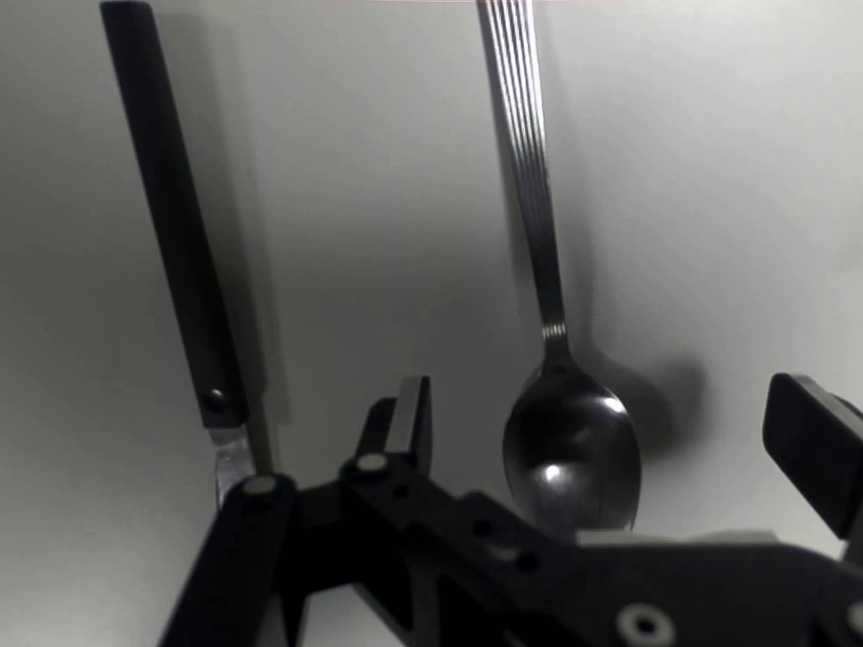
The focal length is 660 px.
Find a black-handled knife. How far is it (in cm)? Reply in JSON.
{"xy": [164, 185], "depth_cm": 17.1}
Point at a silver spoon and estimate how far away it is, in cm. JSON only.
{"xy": [571, 452], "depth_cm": 18.6}
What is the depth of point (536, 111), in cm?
17.1
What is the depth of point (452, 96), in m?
0.170
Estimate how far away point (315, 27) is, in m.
0.164
